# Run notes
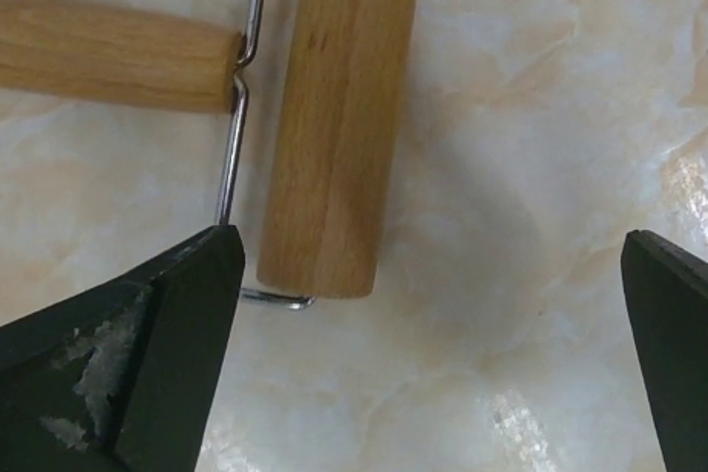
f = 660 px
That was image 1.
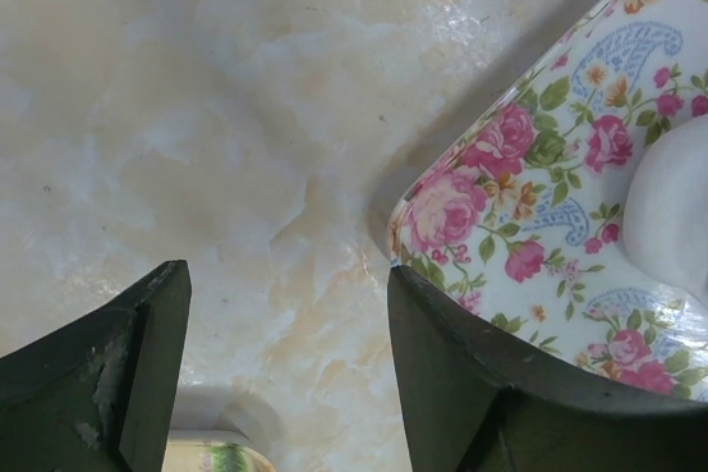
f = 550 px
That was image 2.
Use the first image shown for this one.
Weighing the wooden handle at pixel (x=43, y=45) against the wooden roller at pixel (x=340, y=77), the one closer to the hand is the wooden roller.
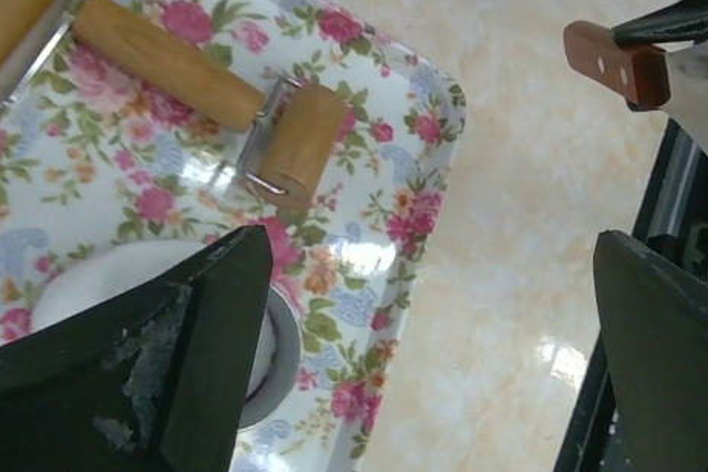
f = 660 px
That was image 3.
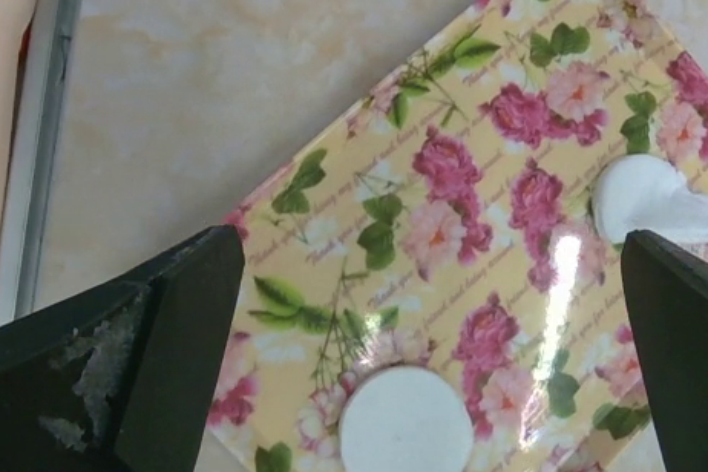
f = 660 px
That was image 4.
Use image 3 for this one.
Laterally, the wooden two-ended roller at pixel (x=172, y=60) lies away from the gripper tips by 117 millimeters left.
